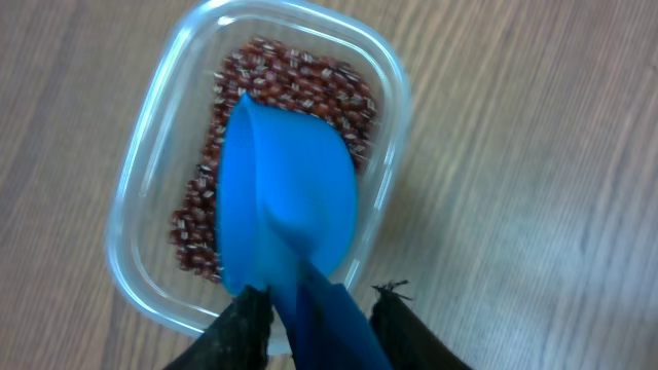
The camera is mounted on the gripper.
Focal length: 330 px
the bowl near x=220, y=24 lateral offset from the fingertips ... left by 5.0 cm
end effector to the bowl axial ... 10.0 cm
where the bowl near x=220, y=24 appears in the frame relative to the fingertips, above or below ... above
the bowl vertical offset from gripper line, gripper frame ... up by 7.5 cm
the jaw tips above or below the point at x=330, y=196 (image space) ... below
